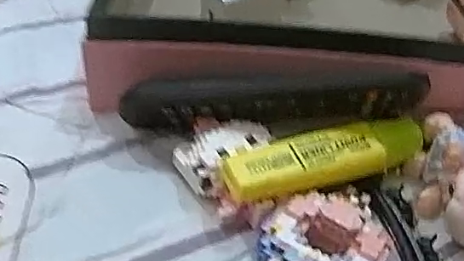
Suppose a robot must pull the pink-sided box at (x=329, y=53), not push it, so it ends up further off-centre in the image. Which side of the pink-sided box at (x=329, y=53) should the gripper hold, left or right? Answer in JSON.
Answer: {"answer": "right"}
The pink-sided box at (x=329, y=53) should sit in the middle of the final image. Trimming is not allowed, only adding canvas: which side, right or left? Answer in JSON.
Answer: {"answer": "right"}
